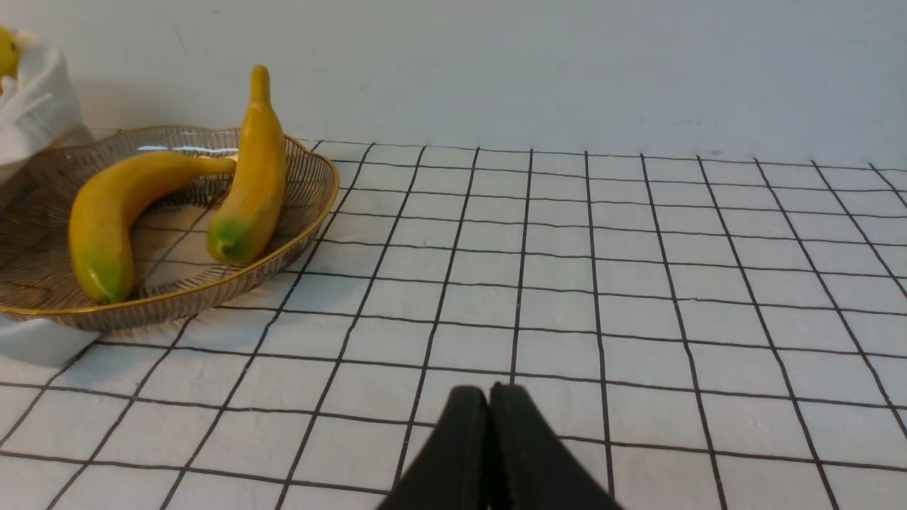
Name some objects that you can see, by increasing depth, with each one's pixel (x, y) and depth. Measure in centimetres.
1. yellow banana: [246, 220]; 40.5 cm
2. yellow banana: [104, 211]; 40.8 cm
3. brown wicker basket: [176, 277]; 41.2 cm
4. white cloth: [40, 109]; 44.3 cm

